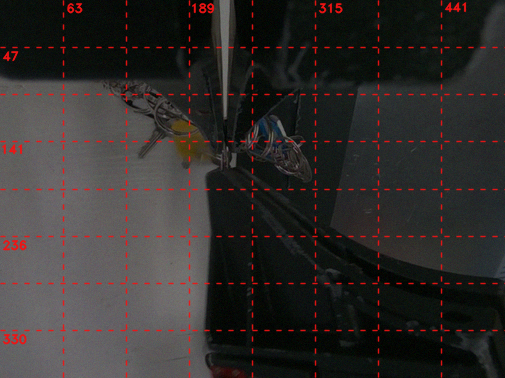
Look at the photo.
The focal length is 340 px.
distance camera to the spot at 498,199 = 0.515 m
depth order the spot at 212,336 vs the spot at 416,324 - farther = the spot at 212,336
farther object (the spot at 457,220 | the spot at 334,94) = the spot at 457,220
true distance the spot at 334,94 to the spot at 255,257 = 0.260 m
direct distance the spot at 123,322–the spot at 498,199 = 0.534 m
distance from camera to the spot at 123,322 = 0.388 m
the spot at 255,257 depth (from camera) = 0.147 m
